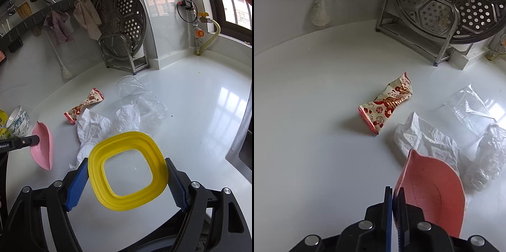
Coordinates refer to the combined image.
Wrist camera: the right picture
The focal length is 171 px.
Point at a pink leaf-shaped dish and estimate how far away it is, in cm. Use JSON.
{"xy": [432, 199], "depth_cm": 13.8}
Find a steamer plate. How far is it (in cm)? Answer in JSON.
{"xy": [450, 14], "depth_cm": 28.1}
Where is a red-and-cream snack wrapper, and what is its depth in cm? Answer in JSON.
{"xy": [387, 105], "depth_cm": 23.7}
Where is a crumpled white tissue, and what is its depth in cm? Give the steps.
Location: (427, 139)
Opposite edges: (397, 125), (457, 168)
Size in the image = sqrt((457 - 397)^2 + (168 - 125)^2) = 74 px
Real size: about 10.4 cm
Distance = focal length * real size / size in the image = 171 * 10.4 / 74 = 24.0 cm
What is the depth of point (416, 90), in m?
0.317
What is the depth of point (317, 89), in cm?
25.7
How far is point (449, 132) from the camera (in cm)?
28.4
